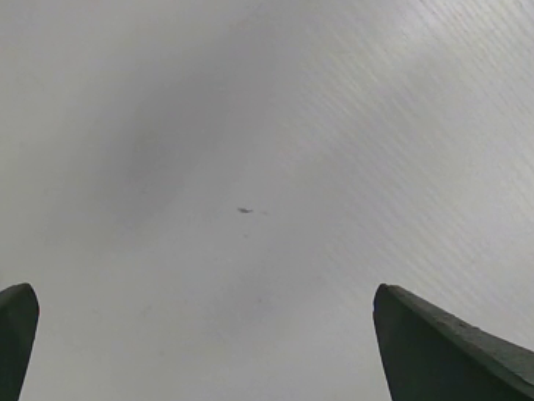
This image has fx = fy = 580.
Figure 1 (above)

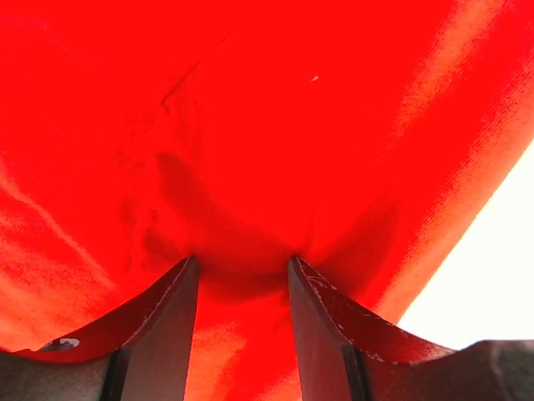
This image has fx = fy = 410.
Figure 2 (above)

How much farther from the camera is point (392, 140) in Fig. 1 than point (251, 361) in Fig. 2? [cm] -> 9.8 centimetres.
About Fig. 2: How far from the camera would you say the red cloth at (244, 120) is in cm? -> 11.9 centimetres.
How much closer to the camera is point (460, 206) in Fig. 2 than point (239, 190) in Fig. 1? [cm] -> 16.6 centimetres.
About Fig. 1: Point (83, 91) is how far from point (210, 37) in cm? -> 7.2 centimetres.
